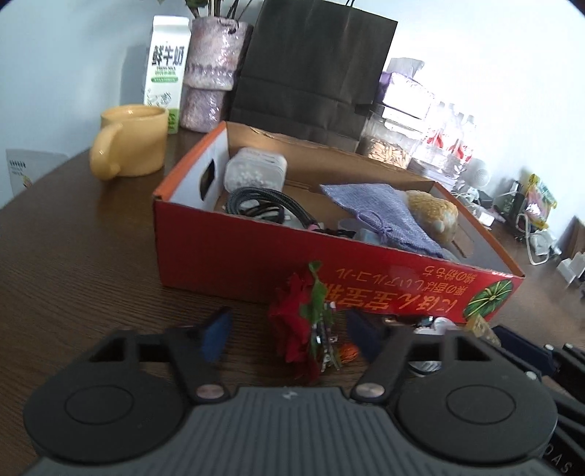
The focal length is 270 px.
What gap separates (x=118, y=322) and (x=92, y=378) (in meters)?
0.11

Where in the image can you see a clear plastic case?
(254, 172)

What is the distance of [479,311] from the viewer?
0.22m

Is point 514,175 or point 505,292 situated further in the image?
point 514,175

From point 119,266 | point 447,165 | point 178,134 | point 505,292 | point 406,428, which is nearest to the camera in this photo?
point 406,428

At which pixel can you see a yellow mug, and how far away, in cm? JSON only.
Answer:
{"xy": [128, 147], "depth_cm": 26.8}

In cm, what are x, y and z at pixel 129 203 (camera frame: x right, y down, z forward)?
(-17.1, -4.4, 25.3)

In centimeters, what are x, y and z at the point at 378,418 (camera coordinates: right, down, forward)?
(1.9, 3.8, 4.8)

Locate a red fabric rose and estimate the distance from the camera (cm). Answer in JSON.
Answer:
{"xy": [293, 330], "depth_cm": 13.3}

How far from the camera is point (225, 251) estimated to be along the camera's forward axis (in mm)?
160

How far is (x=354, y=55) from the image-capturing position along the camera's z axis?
40.6 cm

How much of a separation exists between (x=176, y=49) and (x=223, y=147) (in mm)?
259

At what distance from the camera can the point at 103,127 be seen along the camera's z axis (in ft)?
0.81

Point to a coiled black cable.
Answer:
[257,196]

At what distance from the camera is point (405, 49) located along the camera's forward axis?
46.4 centimetres

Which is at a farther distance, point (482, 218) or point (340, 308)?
point (482, 218)

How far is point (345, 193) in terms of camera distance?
0.931 ft

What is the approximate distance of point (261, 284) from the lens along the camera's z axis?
179 millimetres

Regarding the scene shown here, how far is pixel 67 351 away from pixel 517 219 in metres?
0.94

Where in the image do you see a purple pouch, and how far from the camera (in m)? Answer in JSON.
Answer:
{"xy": [377, 216], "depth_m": 0.229}

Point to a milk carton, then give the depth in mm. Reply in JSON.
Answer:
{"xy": [166, 73], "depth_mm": 381}

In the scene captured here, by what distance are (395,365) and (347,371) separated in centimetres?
10.7

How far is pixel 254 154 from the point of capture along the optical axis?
305 mm
